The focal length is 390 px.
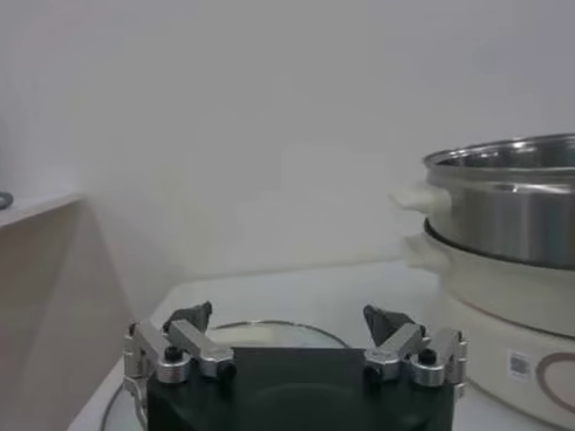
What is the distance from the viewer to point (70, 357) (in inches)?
33.67

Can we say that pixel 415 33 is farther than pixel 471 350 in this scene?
Yes

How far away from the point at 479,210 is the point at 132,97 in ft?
2.075

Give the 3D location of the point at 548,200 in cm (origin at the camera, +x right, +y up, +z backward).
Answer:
(18.9, 1.0, -28.3)

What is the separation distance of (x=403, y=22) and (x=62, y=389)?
1.057 metres

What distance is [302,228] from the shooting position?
0.755 meters

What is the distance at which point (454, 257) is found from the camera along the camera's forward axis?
1.203ft

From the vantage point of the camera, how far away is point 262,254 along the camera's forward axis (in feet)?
2.524

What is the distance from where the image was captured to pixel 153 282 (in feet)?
2.614

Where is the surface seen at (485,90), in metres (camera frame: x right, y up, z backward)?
(0.345, 0.218, -0.682)

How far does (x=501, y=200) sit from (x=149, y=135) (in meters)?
0.620

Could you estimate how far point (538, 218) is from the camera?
291 mm

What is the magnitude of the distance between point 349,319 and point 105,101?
0.590m

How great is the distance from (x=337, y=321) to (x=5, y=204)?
1.833ft

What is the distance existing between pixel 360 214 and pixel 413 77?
0.262m

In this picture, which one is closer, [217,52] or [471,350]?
[471,350]

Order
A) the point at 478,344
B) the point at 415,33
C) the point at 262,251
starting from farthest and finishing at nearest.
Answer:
the point at 262,251
the point at 415,33
the point at 478,344

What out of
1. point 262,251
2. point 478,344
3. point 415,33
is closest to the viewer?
point 478,344

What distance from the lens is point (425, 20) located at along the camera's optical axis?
662mm

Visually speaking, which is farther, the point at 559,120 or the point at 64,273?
the point at 64,273

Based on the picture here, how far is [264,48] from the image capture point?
2.244 ft

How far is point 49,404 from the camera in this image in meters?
0.888

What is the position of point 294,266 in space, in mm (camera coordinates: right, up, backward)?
(13, -101, -767)
